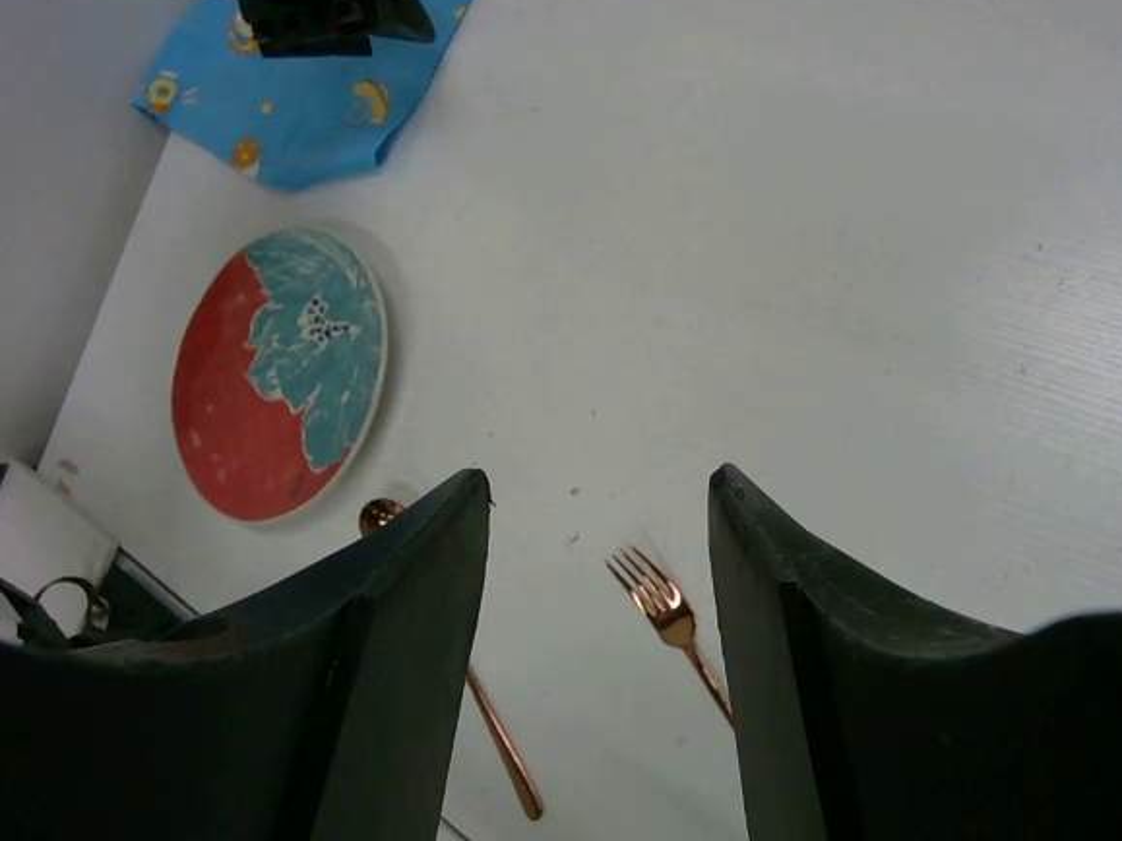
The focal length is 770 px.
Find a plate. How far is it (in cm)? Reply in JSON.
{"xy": [278, 380], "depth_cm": 55.2}
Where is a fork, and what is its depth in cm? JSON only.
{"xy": [652, 590], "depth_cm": 40.8}
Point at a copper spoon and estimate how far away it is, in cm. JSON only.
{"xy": [506, 745], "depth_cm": 43.0}
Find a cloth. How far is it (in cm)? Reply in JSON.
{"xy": [295, 123], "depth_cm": 60.2}
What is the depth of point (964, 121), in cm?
37.8
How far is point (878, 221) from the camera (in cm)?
38.9
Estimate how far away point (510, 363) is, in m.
0.478
